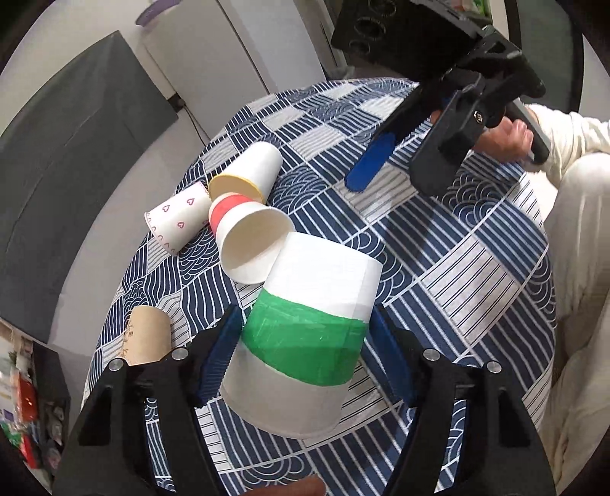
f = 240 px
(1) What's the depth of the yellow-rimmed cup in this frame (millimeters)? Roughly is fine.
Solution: roughly 245 millimeters
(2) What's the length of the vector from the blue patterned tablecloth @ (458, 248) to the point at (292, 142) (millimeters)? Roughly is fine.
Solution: roughly 289 millimeters
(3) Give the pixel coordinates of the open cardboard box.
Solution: not found
